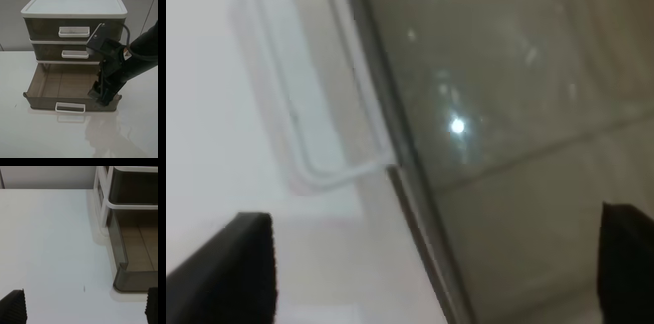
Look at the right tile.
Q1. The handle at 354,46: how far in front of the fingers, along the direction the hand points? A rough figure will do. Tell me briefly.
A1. That'd be 16 cm.

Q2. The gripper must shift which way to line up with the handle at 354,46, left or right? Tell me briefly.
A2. My answer: left.

